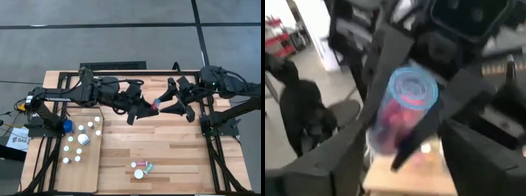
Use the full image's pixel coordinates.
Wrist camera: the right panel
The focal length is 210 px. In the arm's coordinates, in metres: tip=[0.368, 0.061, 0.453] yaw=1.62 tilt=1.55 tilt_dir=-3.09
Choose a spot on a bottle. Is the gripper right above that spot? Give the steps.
Bottle: pixel (401, 106)
Where the gripper would land: (408, 136)
Error right in the picture ≈ 0.001 m
Error up in the picture ≈ -0.015 m (measured parallel to the ground, though from here the point appears above the landing spot)
Picture right, in the arm's axes = (cos(yaw), sin(yaw)) = (cos(1.62), sin(1.62)) = (-0.049, 0.999)
Picture up, in the arm's axes = (-sin(yaw), cos(yaw)) = (-0.999, -0.049)
Move = error right · picture right + error up · picture up = 0.001 · (-0.049, 0.999) + (-0.015) · (-0.999, -0.049) = (0.015, 0.002) m
New position = tip + move = (0.368, 0.061) + (0.015, 0.002) = (0.383, 0.063) m
Length of the move = √(0.015² + 0.002²) = 0.015 m
Lined up (within 0.02 m)? 0.015 < 0.02, so yes
